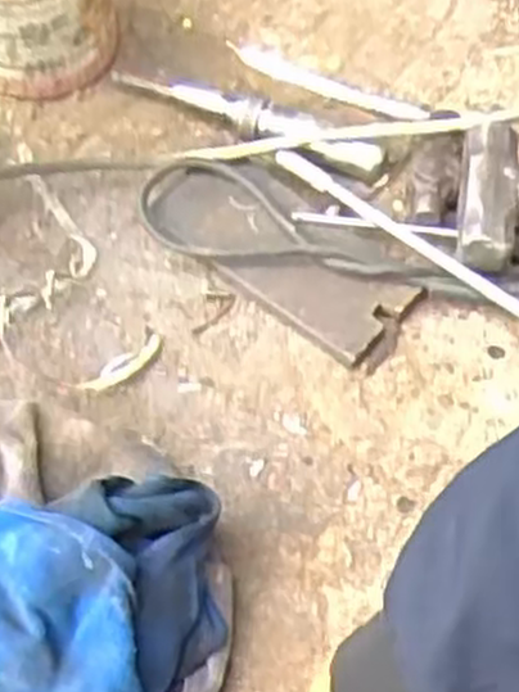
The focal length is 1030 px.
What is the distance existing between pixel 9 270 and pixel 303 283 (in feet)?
0.71

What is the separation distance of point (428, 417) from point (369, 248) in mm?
144

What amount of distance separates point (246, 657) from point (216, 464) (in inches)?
5.20

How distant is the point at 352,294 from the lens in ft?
2.43

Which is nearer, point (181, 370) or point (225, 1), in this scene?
point (181, 370)

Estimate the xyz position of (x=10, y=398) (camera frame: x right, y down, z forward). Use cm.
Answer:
(-16.7, 3.7, 71.2)

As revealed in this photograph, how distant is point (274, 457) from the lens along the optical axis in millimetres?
684

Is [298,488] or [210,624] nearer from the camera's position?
[210,624]

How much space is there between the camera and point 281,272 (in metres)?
0.75

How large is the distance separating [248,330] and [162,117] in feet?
0.69

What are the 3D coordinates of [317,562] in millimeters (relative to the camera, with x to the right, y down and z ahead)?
(37, 139, 647)

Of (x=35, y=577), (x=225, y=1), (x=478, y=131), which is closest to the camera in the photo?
(x=35, y=577)

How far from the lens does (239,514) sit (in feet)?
2.19

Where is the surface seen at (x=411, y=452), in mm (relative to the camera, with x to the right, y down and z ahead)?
(102, 72, 682)

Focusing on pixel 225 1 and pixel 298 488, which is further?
pixel 225 1

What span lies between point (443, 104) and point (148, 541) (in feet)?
1.49

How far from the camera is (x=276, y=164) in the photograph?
0.80m

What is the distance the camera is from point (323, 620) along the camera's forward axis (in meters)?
0.62

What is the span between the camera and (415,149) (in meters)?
0.81

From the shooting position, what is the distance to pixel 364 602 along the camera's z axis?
0.63 meters

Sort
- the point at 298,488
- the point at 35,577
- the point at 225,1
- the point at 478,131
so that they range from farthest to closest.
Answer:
the point at 225,1 > the point at 478,131 > the point at 298,488 > the point at 35,577

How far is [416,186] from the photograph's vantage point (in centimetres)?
77.1

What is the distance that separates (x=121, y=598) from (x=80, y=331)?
255 mm
